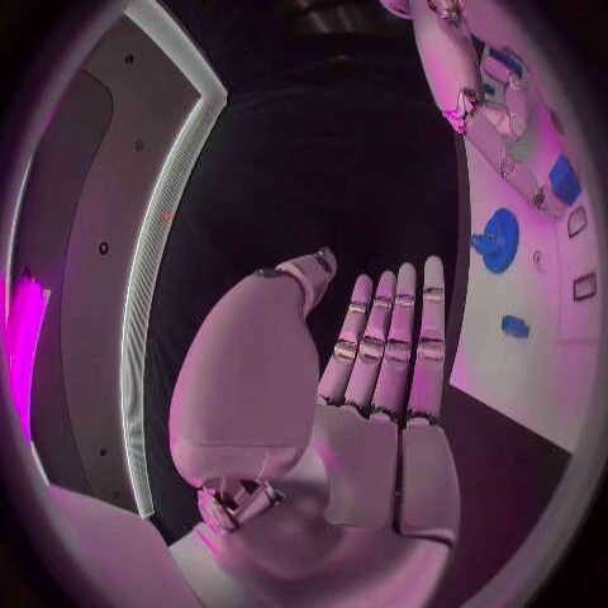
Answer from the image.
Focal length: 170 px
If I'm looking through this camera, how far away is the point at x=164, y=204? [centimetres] ~82.5 centimetres.
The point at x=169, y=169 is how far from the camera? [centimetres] ~80.2 centimetres.
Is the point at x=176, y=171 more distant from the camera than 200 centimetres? No.
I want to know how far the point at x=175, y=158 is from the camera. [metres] ~0.820 metres.
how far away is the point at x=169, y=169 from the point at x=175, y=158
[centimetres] ~8.0 centimetres.
